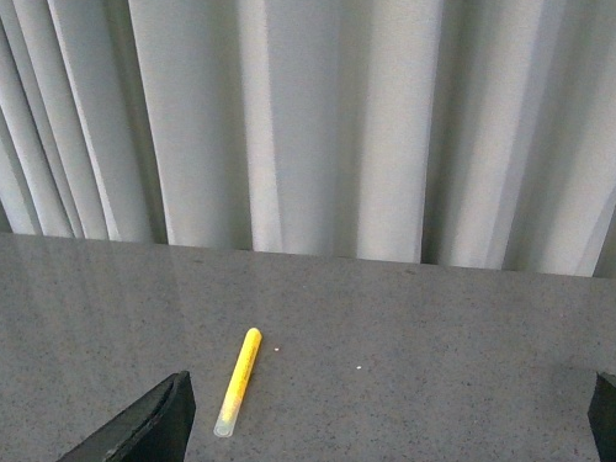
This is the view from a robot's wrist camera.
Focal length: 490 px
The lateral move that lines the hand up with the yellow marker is 105 mm left.
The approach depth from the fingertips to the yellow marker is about 230 mm.
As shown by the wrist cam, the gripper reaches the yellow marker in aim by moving down.
